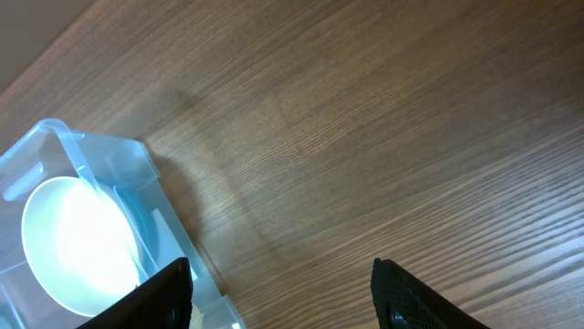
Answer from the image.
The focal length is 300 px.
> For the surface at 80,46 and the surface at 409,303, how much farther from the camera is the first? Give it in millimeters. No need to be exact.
Looks like 406 mm.
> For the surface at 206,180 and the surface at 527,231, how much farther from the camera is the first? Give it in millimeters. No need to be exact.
Looks like 97 mm.
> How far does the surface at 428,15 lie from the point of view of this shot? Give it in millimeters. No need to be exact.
349 mm, roughly.
